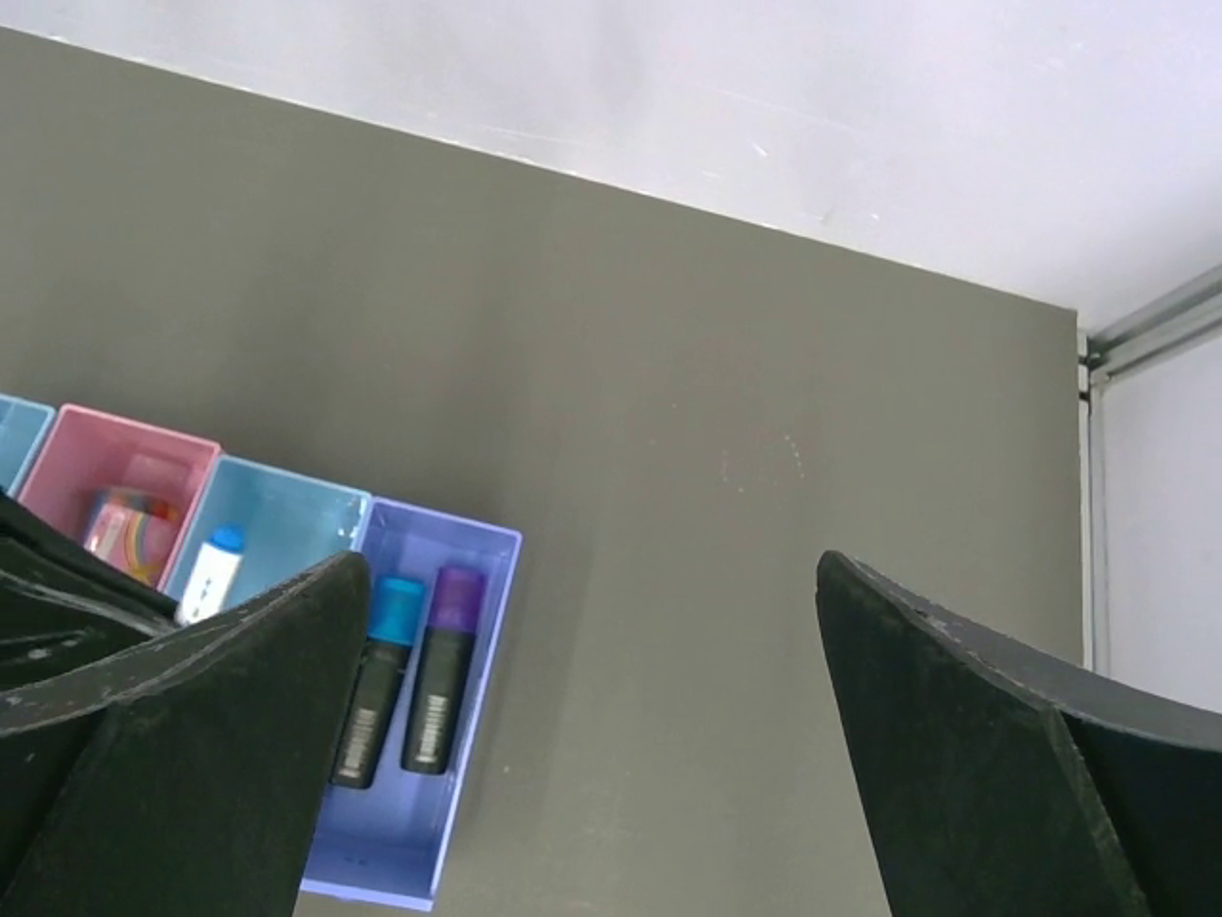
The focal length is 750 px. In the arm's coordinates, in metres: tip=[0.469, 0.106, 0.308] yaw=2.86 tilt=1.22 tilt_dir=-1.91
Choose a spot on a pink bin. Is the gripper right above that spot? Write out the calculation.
Pink bin: at (92, 457)
Where the gripper would land: (512, 670)
Error right in the image ≈ -0.216 m
Error up in the image ≈ 0.096 m
Image right, in the arm's axes = (cos(yaw), sin(yaw)) = (cos(2.86), sin(2.86)) = (-0.961, 0.278)
Image up, in the arm's axes = (-sin(yaw), cos(yaw)) = (-0.278, -0.961)
Move = error right · image right + error up · image up = -0.216 · (-0.961, 0.278) + 0.096 · (-0.278, -0.961) = (0.181, -0.152) m
New position = tip + move = (0.469, 0.106) + (0.181, -0.152) = (0.650, -0.046) m
Length of the move = √(0.181² + (-0.152)²) = 0.236 m
Lined up (within 0.02 m)? 0.236 ≥ 0.02, so no
